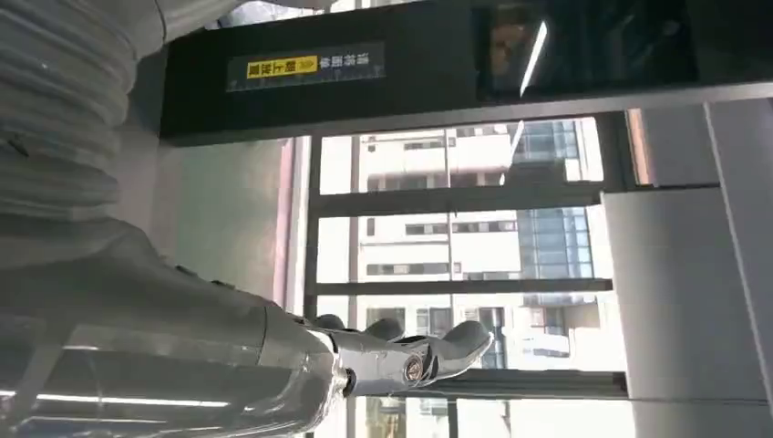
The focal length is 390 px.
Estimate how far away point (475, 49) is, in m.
0.45
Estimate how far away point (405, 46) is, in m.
0.46
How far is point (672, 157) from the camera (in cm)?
251.3
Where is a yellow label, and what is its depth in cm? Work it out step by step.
Location: (291, 66)
Endpoints: (247, 70), (317, 63)
Apparent span = √((317 − 247)² + (70 − 63)²) = 70 px
Real span ≈ 9.1 cm
Depth = focal length × real span ÷ apparent span = 390 × 9.1 ÷ 70 = 50.7 cm
